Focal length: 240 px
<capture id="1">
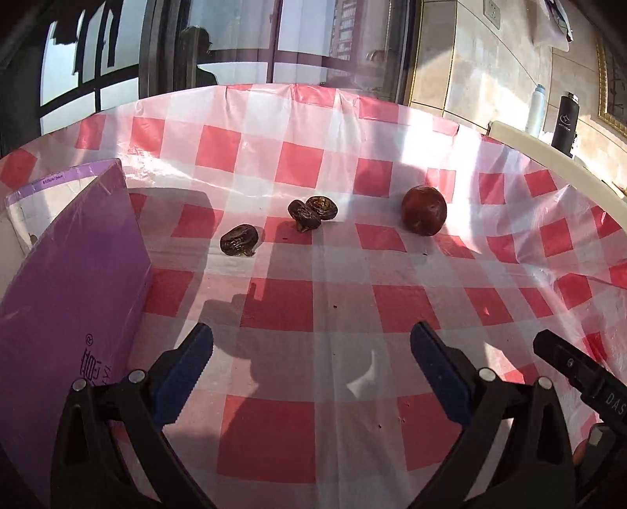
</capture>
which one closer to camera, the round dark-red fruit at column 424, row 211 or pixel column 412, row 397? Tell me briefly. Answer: That's pixel column 412, row 397.
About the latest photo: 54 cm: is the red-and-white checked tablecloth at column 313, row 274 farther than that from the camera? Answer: no
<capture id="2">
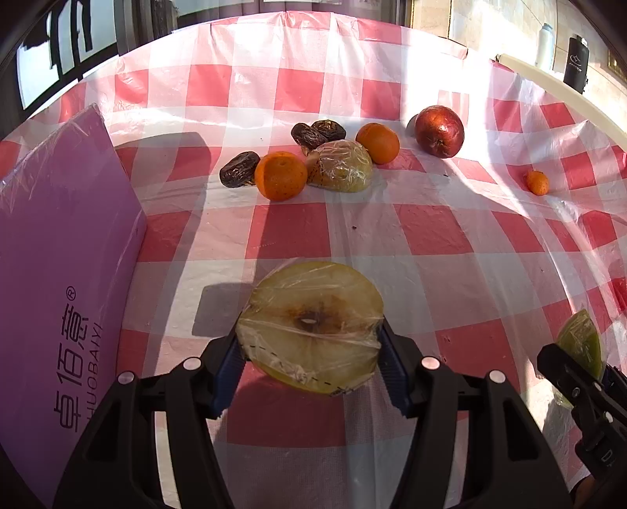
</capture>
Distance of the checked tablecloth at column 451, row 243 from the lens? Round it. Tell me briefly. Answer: The checked tablecloth at column 451, row 243 sits about 16 cm away.
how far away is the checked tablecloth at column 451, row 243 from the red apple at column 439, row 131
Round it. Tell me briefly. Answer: approx 15 cm
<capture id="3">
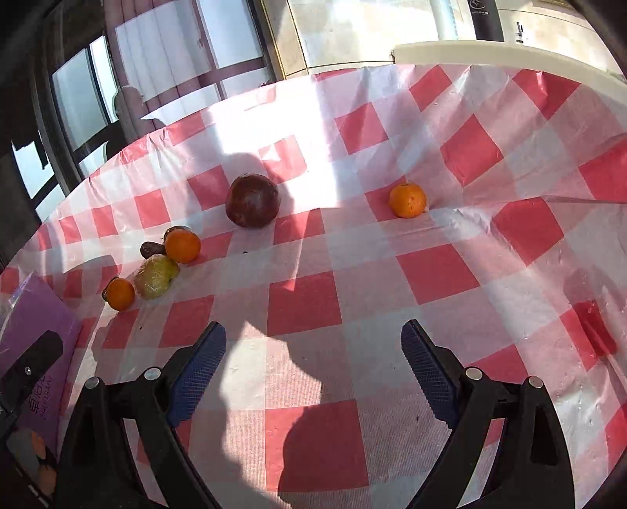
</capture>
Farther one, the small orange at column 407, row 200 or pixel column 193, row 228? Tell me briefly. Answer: Pixel column 193, row 228 is farther.
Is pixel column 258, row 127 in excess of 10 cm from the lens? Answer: yes
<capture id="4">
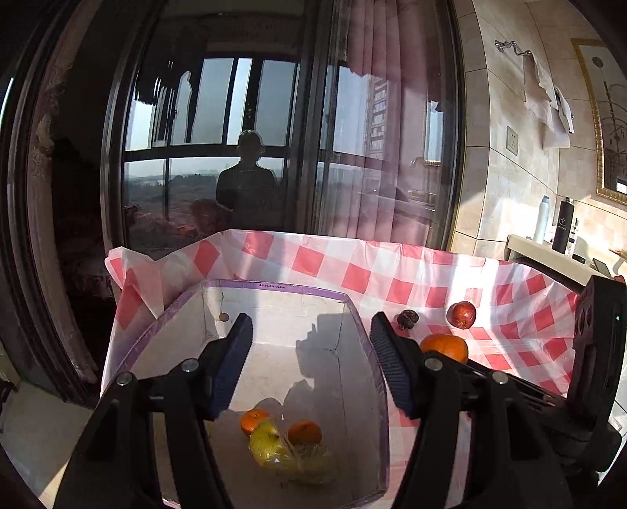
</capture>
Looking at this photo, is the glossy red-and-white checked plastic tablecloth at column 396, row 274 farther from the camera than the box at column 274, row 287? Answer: yes
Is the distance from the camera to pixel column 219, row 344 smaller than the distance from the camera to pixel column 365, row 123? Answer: yes
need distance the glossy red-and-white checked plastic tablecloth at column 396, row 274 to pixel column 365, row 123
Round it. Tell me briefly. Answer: I get 42 cm.
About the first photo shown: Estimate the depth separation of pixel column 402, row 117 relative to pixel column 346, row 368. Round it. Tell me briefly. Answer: It's 12 cm deeper.
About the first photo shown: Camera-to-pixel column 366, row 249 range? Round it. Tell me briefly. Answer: Depth: 27 cm.
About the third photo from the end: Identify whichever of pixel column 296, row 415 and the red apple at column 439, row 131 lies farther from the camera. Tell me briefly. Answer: It's the red apple at column 439, row 131.
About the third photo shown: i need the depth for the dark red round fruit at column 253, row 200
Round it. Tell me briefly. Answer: Estimated at 25 cm.
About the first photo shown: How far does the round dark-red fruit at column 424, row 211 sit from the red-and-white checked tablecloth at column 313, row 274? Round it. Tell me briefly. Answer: approx 16 cm
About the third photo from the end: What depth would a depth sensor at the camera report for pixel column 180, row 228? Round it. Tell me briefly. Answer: 17 cm or so.
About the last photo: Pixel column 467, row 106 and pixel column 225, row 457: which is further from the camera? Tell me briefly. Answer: The more distant is pixel column 467, row 106.
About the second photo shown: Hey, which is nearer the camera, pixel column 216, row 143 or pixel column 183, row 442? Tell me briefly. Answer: Pixel column 183, row 442, by the look of it.
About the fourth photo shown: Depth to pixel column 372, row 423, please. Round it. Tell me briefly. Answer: Close to 18 cm.
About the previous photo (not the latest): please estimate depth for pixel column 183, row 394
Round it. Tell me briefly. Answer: That's 6 cm.
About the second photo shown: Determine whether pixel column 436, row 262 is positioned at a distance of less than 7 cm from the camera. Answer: no
